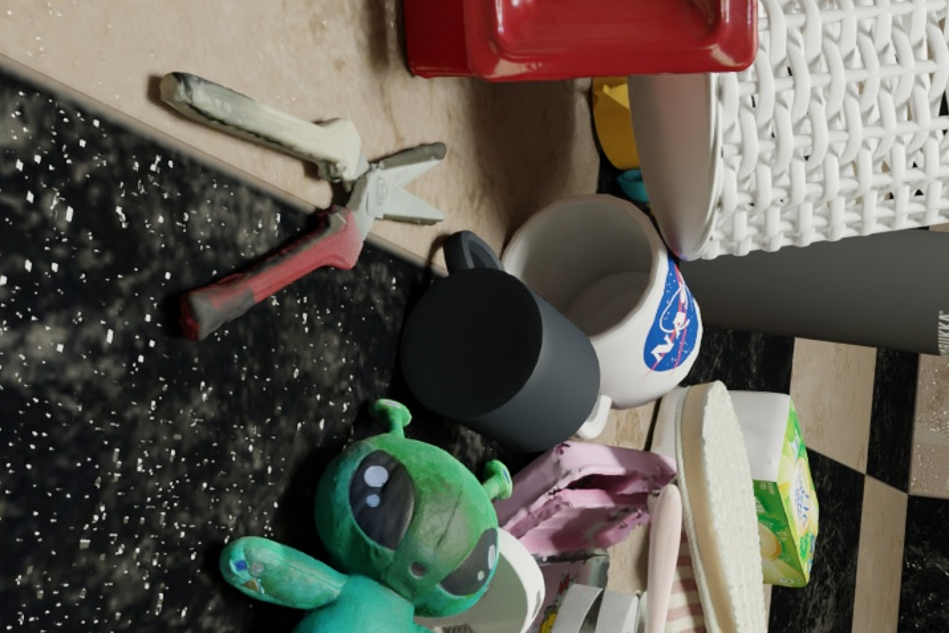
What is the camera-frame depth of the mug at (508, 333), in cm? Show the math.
Edges: (421, 295), (574, 435)
True span parallel to the image plane ≈ 10.0 cm
Span in pixels = √((574 − 421)² + (435 − 295)²) = 207 px
Focal length ≈ 1220 px
Distance = focal length × true span / span in pixels = 1220 × 10.0 / 207 = 58.9 cm
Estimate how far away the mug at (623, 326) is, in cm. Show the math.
Edges: (561, 199), (651, 402)
True span parallel to the image plane ≈ 12.1 cm
Span in pixels = √((651 − 561)² + (402 − 199)²) = 222 px
Distance = focal length × true span / span in pixels = 1220 × 12.1 / 222 = 66.5 cm
